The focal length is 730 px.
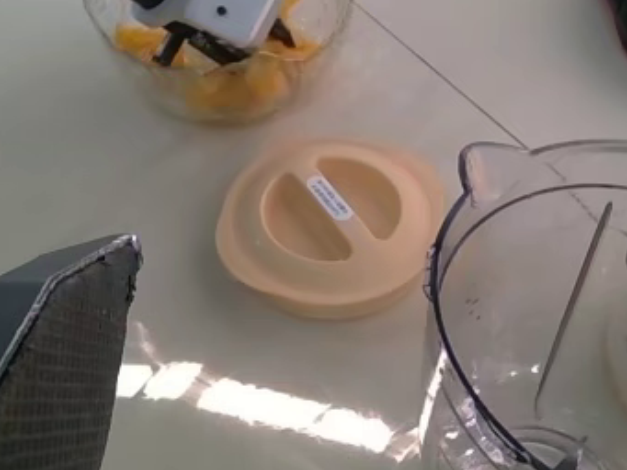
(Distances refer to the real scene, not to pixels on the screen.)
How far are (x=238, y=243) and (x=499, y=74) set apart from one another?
0.863ft

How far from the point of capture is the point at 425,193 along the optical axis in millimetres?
435

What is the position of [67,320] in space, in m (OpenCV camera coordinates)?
(-0.026, 0.009, 0.077)

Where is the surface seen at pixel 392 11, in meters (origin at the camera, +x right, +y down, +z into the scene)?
(0.067, -0.188, 0.602)

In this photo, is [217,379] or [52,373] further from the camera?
[217,379]

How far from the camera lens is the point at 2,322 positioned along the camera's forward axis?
2.72 inches

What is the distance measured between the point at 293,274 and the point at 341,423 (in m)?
0.08

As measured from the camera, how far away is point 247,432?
0.37 metres

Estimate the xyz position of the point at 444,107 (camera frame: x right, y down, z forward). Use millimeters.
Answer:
(95, -93, 524)

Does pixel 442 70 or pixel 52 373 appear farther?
pixel 442 70

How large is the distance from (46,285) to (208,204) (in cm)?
39.0

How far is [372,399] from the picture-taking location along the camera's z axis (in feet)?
1.24

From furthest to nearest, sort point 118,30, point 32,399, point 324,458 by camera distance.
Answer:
point 118,30
point 324,458
point 32,399

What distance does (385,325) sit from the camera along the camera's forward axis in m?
0.40

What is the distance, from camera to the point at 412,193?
0.43 metres

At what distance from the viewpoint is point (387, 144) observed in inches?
19.55

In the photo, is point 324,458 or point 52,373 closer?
point 52,373

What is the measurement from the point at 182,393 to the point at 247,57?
0.20m

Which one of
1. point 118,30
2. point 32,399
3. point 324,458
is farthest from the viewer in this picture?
point 118,30

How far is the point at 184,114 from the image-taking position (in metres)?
0.50

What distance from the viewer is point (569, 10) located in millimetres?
606

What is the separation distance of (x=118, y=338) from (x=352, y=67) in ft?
1.59

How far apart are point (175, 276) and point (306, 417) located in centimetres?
11.6
